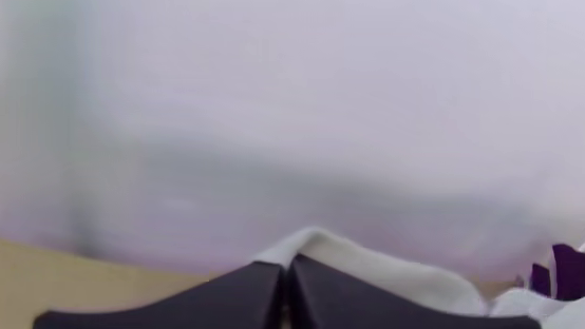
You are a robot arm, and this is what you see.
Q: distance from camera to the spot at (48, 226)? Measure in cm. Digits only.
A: 49.5
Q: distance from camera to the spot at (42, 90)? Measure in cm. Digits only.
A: 34.3
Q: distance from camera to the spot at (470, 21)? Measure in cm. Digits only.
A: 36.6
